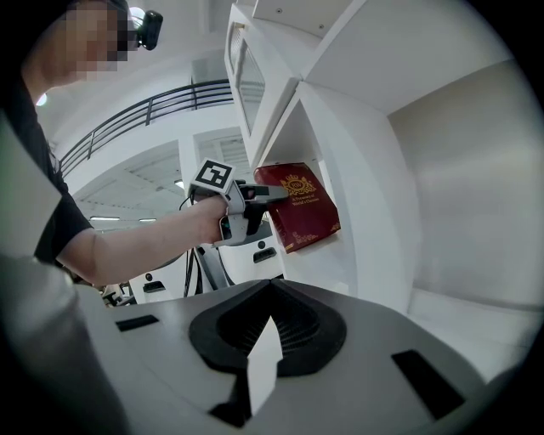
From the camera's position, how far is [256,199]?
24.3cm

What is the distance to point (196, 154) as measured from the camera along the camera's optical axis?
1492 millimetres

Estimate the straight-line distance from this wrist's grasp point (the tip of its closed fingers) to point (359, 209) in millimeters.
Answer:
117

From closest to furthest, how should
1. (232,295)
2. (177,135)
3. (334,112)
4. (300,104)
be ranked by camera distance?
(232,295)
(334,112)
(300,104)
(177,135)

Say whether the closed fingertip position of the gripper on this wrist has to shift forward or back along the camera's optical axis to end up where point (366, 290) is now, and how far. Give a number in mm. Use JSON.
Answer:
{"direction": "forward", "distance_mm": 20}

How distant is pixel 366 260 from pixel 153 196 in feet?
11.858

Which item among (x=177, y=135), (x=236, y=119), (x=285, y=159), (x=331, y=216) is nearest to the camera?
(x=331, y=216)

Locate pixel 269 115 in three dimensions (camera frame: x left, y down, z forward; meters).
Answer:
(0.005, -0.172, 0.185)

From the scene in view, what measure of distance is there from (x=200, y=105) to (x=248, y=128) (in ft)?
8.060

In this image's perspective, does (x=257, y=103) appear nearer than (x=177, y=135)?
Yes

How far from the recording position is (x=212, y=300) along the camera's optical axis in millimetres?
69

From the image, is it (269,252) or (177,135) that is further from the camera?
(177,135)

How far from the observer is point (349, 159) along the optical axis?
0.118 meters

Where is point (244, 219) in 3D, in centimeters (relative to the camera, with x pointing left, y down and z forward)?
(5.1, 0.6, 23.4)

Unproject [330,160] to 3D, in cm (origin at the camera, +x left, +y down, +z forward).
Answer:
(-6.0, -5.8, 12.0)

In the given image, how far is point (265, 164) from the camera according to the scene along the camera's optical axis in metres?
0.337

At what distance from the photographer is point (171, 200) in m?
2.519

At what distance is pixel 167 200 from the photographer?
2.475 m

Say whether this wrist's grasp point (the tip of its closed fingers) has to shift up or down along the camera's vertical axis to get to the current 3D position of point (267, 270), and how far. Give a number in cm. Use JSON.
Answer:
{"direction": "down", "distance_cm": 31.6}

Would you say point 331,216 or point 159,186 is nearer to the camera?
point 331,216

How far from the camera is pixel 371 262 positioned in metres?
0.126

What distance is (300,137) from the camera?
228 mm

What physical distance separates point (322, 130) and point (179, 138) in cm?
200.9

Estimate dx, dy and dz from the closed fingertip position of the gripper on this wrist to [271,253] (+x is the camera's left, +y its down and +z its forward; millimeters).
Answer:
(-5, 199, 748)

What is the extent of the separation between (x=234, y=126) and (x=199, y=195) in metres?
1.861

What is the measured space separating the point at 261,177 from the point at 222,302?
282mm

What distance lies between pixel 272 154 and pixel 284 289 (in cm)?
28.0
